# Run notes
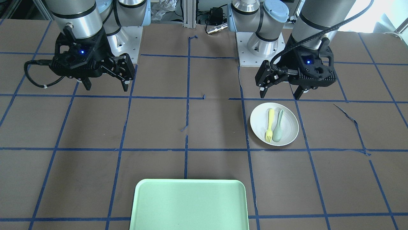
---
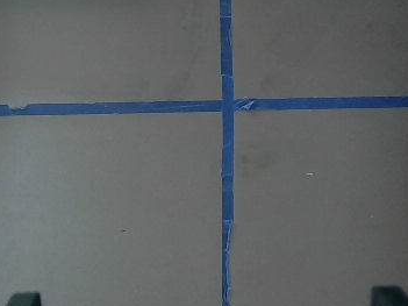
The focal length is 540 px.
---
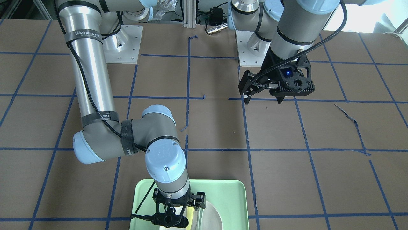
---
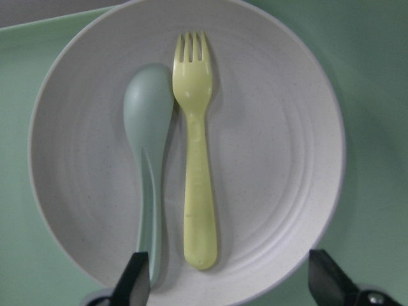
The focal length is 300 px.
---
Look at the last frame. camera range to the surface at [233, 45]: 19.9 cm
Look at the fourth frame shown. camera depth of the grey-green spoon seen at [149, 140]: 20.0 cm
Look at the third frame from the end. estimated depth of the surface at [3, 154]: 45.4 cm
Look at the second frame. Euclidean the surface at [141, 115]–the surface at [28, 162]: 10.5 cm
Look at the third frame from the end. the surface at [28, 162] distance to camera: 45.7 cm
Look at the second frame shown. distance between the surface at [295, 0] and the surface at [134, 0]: 13.8 cm
